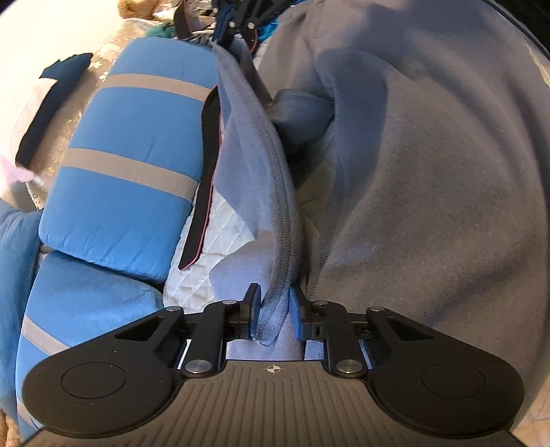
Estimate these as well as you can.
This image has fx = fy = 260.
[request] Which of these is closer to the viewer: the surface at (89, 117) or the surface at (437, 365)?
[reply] The surface at (437, 365).
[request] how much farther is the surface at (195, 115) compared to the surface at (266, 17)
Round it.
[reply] About 33cm.
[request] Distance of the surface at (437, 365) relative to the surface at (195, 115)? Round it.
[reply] About 57cm.
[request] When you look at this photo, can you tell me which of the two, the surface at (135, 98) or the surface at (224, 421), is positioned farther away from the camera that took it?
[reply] The surface at (135, 98).
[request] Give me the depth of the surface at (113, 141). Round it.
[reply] About 43cm.
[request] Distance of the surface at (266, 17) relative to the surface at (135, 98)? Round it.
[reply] About 43cm.
